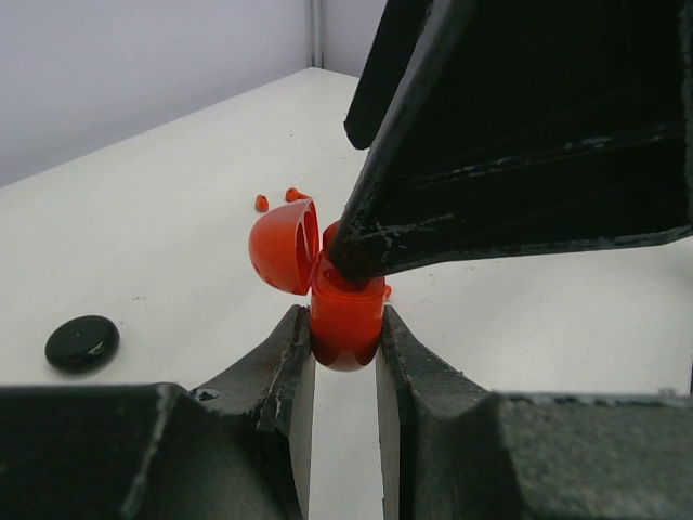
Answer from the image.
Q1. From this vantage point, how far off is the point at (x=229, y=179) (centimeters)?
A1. 52.4 centimetres.

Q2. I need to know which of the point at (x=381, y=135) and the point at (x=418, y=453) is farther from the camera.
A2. The point at (x=381, y=135).

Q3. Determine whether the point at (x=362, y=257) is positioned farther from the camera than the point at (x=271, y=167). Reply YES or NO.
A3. NO.

